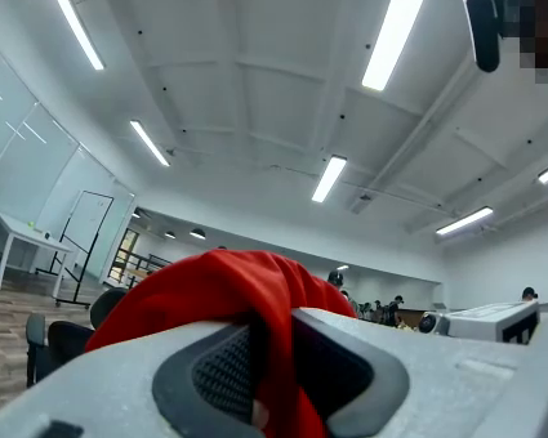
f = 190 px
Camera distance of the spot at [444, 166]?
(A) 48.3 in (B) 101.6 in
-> (B)
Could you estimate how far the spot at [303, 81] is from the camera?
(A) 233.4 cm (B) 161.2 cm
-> (A)
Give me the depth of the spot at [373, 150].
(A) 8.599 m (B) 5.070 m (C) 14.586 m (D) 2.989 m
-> (D)
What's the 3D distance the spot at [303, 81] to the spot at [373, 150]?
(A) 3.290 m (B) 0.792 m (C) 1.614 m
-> (C)
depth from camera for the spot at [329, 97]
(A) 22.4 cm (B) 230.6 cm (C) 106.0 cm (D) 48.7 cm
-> (B)
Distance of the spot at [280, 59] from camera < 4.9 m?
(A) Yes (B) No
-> (A)
